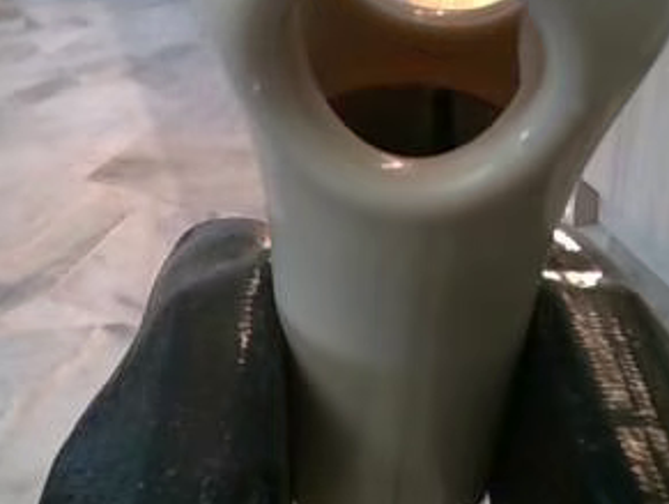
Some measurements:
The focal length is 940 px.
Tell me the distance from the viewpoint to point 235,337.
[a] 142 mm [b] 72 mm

[b] 72 mm

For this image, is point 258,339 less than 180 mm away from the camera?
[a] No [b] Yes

[b] Yes

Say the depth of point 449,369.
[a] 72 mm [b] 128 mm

[a] 72 mm

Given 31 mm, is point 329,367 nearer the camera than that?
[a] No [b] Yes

[a] No

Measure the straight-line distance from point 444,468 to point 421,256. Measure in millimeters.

26 mm

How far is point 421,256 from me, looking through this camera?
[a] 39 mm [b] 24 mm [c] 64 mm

[c] 64 mm

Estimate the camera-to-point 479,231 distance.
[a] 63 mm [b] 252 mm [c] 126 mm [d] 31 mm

[a] 63 mm

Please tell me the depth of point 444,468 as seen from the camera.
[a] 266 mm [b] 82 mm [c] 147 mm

[b] 82 mm

